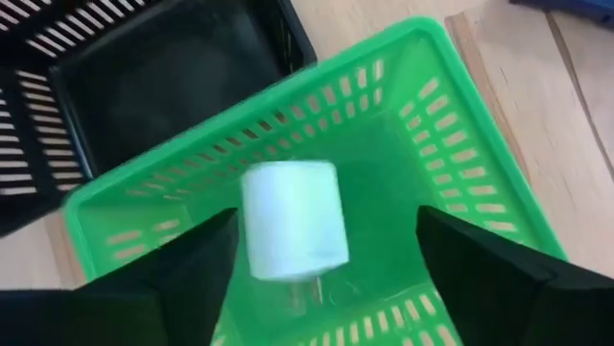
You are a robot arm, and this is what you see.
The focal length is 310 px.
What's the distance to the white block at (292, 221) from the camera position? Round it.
13 cm.
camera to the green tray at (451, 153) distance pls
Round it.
12 cm.
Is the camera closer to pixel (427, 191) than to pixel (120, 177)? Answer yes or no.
No.
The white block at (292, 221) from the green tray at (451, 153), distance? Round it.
7 cm.
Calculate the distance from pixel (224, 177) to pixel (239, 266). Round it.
5 cm.
